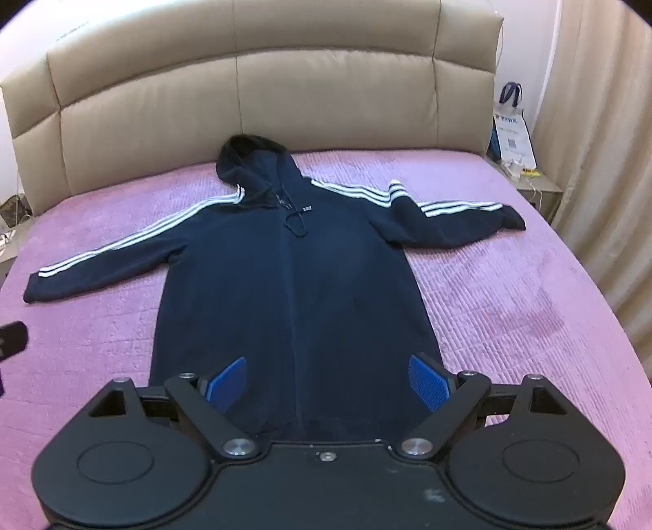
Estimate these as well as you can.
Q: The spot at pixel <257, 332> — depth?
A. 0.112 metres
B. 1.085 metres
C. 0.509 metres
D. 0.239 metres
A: C.
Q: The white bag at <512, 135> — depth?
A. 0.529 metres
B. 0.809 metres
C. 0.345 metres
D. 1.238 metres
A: D.
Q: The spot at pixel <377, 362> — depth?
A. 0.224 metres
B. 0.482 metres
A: B.
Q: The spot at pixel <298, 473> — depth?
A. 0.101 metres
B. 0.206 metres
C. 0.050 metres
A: C.
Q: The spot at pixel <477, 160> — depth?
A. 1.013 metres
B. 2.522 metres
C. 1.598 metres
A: A.
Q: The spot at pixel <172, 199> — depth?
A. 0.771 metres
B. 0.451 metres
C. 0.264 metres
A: A.
